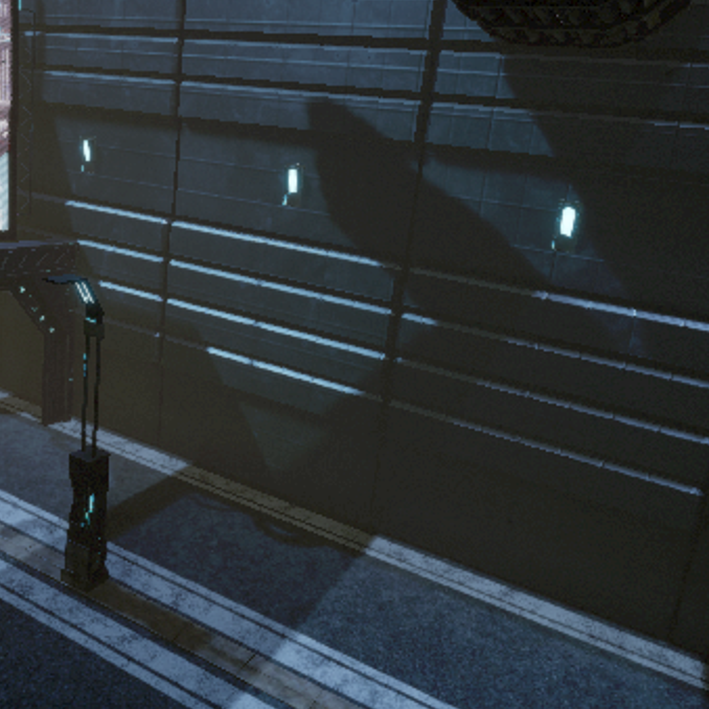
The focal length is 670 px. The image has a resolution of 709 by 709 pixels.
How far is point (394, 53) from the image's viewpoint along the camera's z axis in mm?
12324

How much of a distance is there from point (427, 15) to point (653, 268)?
6.09 m

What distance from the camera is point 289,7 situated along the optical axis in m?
13.0

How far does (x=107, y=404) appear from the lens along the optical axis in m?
17.9

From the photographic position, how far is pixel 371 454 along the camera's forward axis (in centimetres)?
1474

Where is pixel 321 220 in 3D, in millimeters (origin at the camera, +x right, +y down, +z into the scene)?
(-733, -2901, 13994)

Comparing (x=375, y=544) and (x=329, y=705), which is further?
(x=375, y=544)

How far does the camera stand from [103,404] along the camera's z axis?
17933 mm

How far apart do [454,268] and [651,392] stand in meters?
4.14

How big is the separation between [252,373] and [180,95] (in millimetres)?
6527

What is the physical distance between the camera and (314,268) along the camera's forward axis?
554 inches

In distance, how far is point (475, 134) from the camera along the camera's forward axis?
12.1 meters

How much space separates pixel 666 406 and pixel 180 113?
11.6 metres

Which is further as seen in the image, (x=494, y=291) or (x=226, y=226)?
(x=226, y=226)

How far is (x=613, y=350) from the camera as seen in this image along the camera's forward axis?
470 inches

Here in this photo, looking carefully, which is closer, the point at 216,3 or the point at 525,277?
the point at 525,277

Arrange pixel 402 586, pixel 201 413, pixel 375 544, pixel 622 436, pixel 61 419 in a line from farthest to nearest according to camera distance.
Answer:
pixel 61 419 → pixel 201 413 → pixel 375 544 → pixel 402 586 → pixel 622 436

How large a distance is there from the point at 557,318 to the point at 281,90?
7238 mm

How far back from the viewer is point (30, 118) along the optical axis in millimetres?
16490

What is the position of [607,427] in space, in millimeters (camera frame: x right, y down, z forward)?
(4485, 1232, 12292)

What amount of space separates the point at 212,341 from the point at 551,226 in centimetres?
802

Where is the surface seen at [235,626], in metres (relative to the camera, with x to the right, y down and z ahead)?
(-2.05, 4.53, 11.75)

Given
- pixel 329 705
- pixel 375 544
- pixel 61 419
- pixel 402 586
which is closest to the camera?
pixel 329 705
